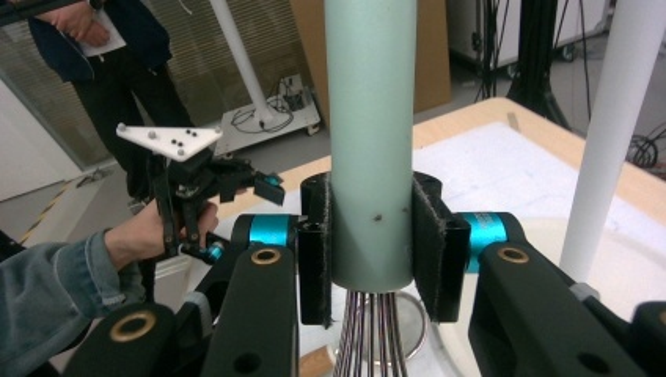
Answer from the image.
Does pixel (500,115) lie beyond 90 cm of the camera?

Nope.

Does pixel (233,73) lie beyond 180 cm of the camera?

Yep.

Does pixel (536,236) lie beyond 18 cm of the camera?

Yep.

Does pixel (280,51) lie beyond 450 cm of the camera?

Nope.

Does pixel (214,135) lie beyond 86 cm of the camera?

Nope.

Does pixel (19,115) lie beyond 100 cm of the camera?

Yep.

